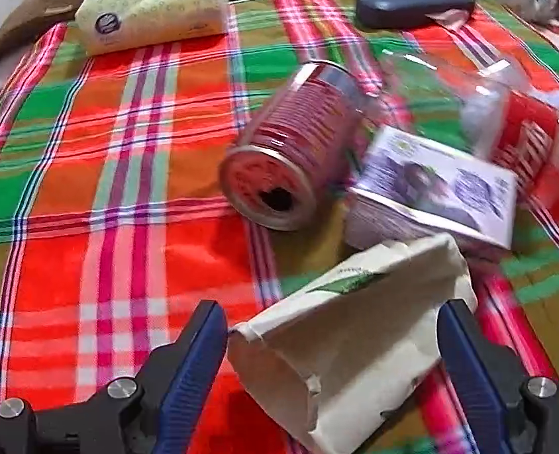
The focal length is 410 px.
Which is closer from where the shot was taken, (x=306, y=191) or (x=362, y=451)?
(x=362, y=451)

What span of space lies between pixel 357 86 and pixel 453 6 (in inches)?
9.41

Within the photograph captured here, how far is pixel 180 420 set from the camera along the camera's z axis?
3.13 inches

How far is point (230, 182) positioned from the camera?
7.36 inches

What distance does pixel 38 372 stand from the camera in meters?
0.148

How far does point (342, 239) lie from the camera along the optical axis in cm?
19.1

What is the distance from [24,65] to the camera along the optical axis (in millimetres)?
331

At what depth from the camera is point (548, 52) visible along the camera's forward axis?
1.086ft

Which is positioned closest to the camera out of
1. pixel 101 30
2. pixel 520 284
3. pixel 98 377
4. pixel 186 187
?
pixel 98 377

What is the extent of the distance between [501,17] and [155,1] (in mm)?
381

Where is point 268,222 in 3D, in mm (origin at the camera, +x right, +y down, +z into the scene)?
(-5, -2, 194)

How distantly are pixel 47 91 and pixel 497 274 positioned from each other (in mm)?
348

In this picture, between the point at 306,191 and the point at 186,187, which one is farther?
the point at 186,187

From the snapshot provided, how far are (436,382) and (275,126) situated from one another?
0.424 feet

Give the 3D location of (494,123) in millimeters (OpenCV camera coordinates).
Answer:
(106, -51, 177)

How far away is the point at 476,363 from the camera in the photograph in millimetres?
80

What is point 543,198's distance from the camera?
0.674ft

